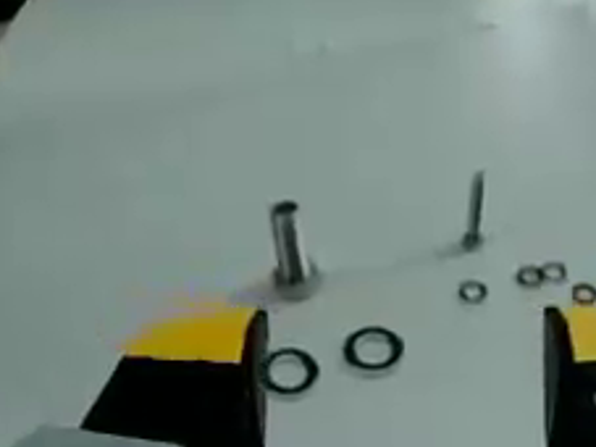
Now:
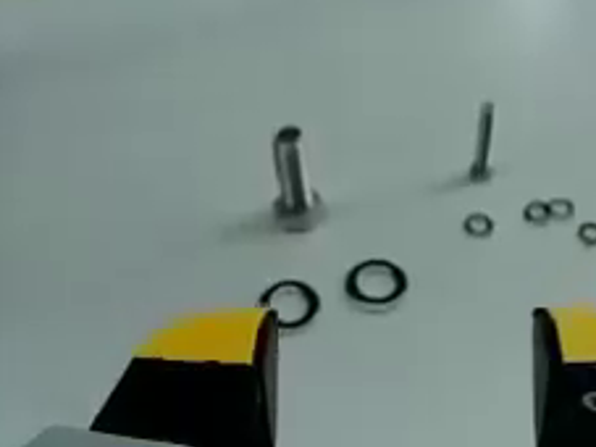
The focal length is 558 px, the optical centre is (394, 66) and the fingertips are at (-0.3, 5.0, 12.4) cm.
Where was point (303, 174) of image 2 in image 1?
[299, 245]
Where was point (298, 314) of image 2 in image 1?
[296, 381]
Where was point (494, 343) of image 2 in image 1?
[492, 404]
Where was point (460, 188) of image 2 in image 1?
[454, 255]
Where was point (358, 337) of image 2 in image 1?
[355, 403]
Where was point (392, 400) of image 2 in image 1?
out of view
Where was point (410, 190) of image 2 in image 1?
[405, 258]
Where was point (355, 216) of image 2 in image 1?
[352, 285]
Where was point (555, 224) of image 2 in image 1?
[548, 287]
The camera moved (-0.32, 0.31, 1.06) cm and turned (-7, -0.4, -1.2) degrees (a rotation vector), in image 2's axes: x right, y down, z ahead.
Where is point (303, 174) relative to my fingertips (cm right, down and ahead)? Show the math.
Match in image 1: (299, 245)
Lens distortion: small
With the camera's turn undone = (299, 245) rotated by (7, 0.4, 1.2) degrees = (303, 170)
Disparity in y = 170 − 174 = -4 px, too small to triangulate
Depth by eye ≈ 33.1 cm
Right of the camera ≈ -5.5 cm
Down from the camera ≈ 6.6 cm
Offset = (right, down, depth) − fingertips = (-5.5, 6.6, 33.1) − (-0.3, 5.0, 12.4) = (-5.2, 1.6, 20.7) cm
Would closing now pinch that exact spot? no
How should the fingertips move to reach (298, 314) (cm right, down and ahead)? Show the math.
Match in image 1: (296, 381)
Lens distortion: too large to triangulate
Depth by eye ≈ 28.8 cm
Right of the camera ≈ -5.4 cm
Down from the camera ≈ 13.9 cm
Offset = (right, down, depth) − fingertips = (-5.4, 13.9, 28.8) − (-0.3, 5.0, 12.4) = (-5.1, 8.9, 16.4) cm
Would closing now pinch that exact spot? no
